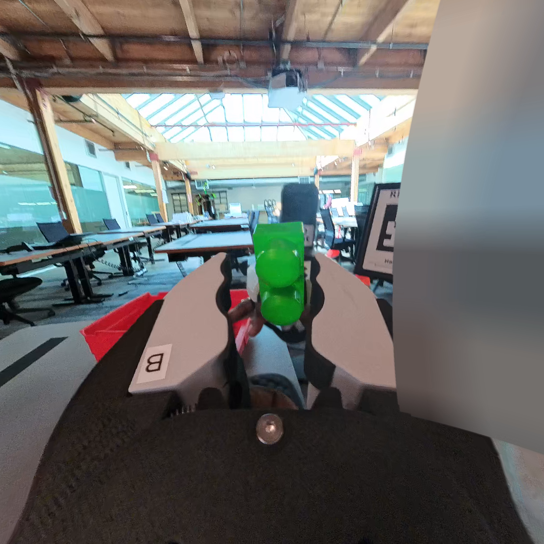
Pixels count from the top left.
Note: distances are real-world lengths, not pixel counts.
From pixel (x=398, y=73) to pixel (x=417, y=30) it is 51 centimeters.
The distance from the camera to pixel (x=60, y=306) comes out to 277 centimeters.
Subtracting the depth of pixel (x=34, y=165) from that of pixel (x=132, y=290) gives -140 centimeters.
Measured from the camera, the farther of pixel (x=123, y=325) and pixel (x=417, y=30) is pixel (x=417, y=30).
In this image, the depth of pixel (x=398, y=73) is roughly 372 centimeters.
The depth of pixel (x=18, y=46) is 312 centimeters.
